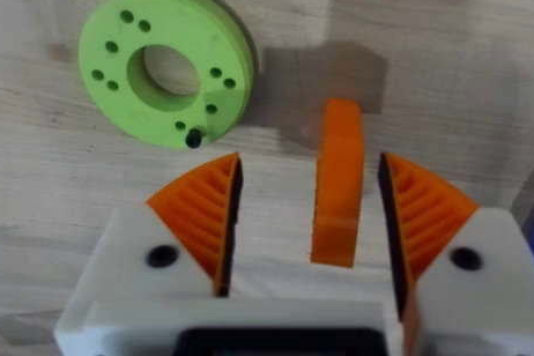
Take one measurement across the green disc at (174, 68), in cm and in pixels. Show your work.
Real span ≈ 8.6 cm
Endpoints: (86, 24), (246, 104)
Span in the image = √((246 - 86)² + (104 - 24)²) = 179 px
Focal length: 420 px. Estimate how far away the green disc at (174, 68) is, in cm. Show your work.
Distance = focal length · real span / span in the image = 420 · 8.6 / 179 = 20.2 cm
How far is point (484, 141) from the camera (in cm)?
25.1
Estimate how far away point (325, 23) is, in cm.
21.9
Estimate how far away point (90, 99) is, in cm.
25.0
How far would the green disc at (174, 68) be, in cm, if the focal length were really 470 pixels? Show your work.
Distance = focal length · real span / span in the image = 470 · 8.6 / 179 = 22.6 cm
